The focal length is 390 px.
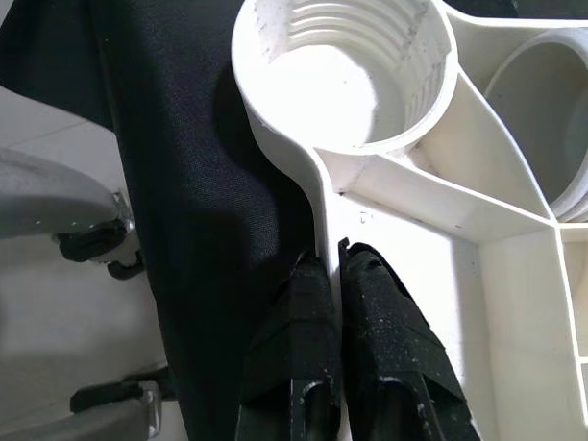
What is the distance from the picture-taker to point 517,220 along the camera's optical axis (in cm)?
12.7

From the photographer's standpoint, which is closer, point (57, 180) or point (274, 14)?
point (274, 14)

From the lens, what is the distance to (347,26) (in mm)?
148

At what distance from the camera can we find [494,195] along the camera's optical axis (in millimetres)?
141

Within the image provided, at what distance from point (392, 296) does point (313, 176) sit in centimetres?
3.9

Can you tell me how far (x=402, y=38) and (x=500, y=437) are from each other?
0.15 metres

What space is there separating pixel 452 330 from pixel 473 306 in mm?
13

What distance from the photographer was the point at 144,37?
0.15 m

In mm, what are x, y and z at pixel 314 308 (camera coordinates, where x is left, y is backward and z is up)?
(-4, -71, -16)

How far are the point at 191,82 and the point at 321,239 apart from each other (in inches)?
3.66

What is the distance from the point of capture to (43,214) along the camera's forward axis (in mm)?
379

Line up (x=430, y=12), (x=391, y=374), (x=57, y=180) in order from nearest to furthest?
(x=391, y=374) < (x=430, y=12) < (x=57, y=180)

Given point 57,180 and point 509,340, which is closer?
point 509,340

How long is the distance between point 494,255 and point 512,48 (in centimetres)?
8.1

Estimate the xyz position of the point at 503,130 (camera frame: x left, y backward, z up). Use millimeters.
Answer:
(-73, -135, 31)

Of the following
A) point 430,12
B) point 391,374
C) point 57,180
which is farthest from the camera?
point 57,180

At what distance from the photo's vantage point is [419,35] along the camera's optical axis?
136 mm

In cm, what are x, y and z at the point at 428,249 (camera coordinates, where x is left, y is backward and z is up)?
(-4.9, -14.3, -1.1)

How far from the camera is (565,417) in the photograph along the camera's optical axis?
117 mm

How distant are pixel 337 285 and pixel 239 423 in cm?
3.6

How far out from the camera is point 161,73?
0.493ft

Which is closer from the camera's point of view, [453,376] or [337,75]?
[453,376]

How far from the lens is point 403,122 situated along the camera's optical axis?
0.15 metres
